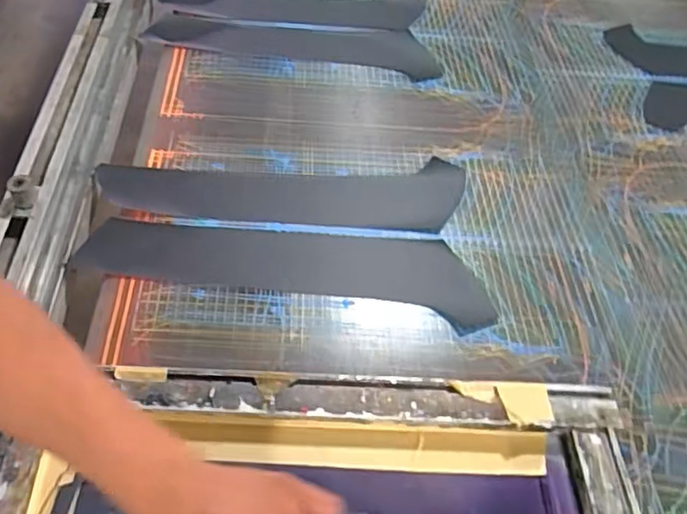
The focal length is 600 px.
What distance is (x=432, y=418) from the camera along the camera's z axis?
55.4 cm

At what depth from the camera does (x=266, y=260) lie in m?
0.65

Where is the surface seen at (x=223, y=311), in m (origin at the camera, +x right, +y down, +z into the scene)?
(-0.124, 0.055, 0.613)

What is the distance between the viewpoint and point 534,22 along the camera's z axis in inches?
38.83

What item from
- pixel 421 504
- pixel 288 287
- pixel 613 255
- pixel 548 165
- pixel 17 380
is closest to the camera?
pixel 17 380

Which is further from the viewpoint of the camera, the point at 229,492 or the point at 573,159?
the point at 573,159

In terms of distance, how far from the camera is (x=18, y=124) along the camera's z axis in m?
1.81

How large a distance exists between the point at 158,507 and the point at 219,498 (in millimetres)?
37

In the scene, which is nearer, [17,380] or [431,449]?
[17,380]

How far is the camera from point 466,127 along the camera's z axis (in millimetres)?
816

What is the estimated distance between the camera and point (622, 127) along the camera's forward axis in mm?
852

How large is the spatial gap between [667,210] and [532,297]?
239 millimetres

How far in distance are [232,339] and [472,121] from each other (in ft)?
1.50

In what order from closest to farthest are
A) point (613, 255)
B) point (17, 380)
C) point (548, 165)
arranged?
point (17, 380)
point (613, 255)
point (548, 165)

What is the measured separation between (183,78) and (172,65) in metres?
0.05

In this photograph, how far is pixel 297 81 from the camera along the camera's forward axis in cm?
84.2

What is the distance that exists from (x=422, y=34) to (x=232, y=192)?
438 mm

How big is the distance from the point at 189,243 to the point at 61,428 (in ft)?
1.04

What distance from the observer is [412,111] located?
2.705 feet

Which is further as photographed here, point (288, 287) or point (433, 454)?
point (288, 287)

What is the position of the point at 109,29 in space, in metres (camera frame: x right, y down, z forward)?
(-0.353, -0.342, 0.838)

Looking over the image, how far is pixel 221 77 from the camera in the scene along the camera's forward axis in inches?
32.17

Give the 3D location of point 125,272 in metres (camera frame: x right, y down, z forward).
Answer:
(-0.233, 0.016, 0.619)
